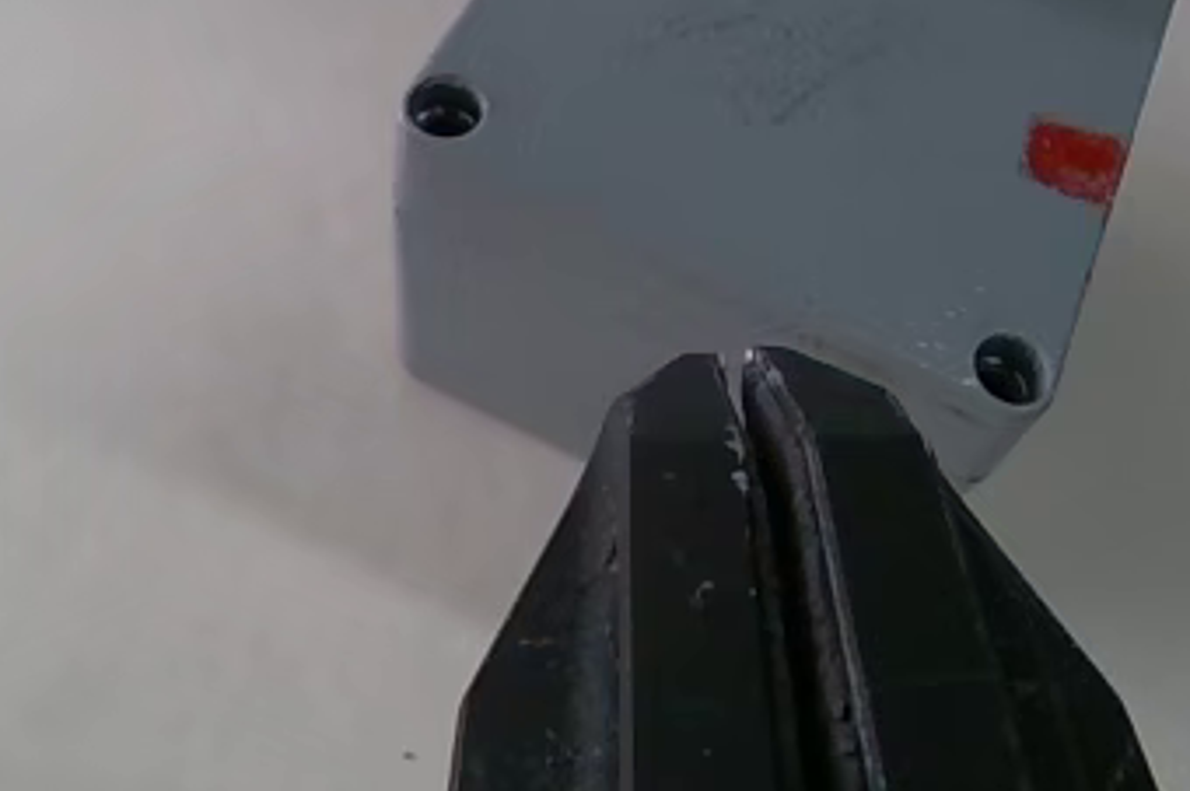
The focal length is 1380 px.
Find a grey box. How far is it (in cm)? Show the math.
Pixel: (792, 82)
Endpoints: (471, 10), (1085, 273)
Size in pixels = sqrt((1085 - 471)^2 + (273 - 10)^2) = 668 px
Actual size: about 7.0 cm
Depth = focal length * actual size / size in pixels = 1380 * 7.0 / 668 = 14.5 cm
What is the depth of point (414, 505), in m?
0.178
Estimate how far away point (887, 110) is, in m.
0.148
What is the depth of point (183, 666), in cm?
16.4
